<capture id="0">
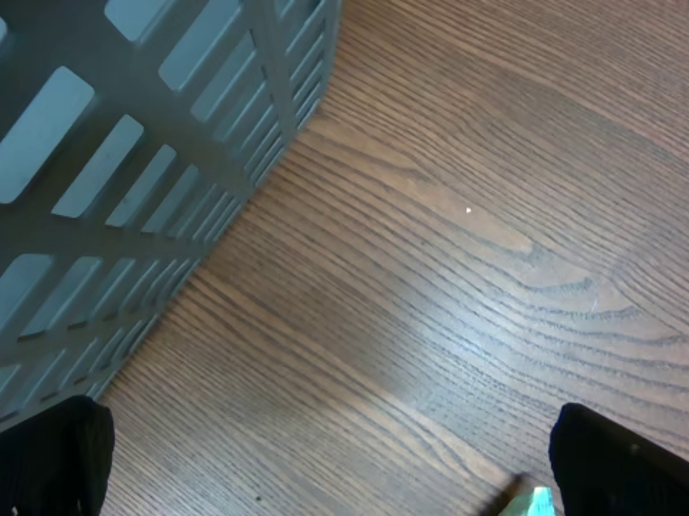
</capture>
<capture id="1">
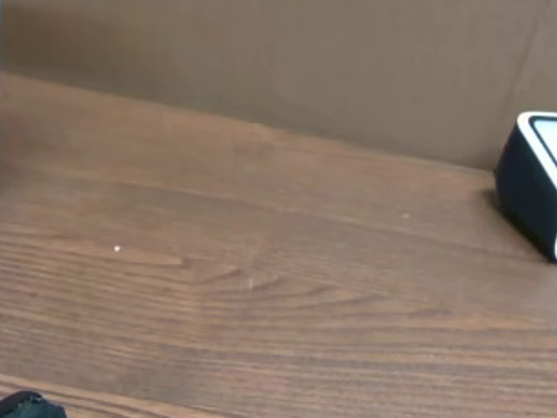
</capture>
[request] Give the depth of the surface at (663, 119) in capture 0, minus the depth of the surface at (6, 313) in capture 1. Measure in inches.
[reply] -2.0
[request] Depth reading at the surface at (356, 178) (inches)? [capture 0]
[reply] 11.4
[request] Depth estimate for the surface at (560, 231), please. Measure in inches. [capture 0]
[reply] 11.2
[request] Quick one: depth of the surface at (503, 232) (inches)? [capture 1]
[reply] 19.9
